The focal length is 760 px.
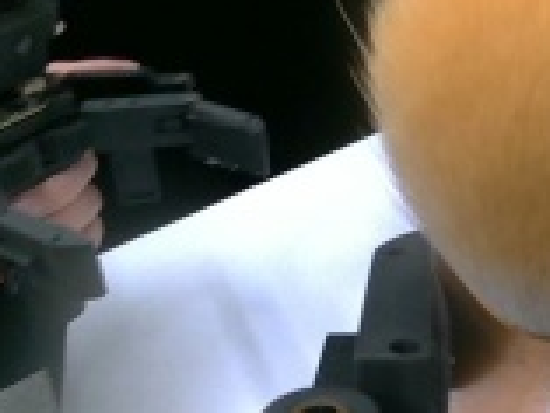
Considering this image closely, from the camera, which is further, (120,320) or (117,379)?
(120,320)

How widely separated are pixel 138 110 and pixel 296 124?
0.841m

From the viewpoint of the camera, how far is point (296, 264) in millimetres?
442

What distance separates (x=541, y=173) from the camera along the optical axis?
0.057 meters

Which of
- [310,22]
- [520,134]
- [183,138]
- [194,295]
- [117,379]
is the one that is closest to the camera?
[520,134]

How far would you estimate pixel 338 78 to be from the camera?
3.795 ft

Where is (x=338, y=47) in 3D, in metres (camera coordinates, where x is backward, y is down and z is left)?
(-1.141, -0.234, -0.097)

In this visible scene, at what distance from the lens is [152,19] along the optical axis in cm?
108.5

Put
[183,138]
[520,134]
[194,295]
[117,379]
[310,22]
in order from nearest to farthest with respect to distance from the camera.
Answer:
[520,134]
[183,138]
[117,379]
[194,295]
[310,22]

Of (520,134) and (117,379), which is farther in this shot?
(117,379)

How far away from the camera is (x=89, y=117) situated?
34.2 cm

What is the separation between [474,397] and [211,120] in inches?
10.08

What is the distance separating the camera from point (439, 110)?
2.40 inches

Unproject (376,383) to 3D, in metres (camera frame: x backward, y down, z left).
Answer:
(-0.074, 0.017, -0.010)

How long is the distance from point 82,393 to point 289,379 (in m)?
0.124

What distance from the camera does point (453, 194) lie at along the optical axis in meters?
0.062

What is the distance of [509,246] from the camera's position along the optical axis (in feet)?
0.202

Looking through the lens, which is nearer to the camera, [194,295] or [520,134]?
[520,134]

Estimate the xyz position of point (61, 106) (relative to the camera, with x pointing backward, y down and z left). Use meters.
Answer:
(-0.340, -0.040, 0.084)

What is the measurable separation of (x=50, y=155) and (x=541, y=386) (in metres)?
0.277

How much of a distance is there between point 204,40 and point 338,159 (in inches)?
24.14

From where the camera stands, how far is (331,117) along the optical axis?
3.877 ft
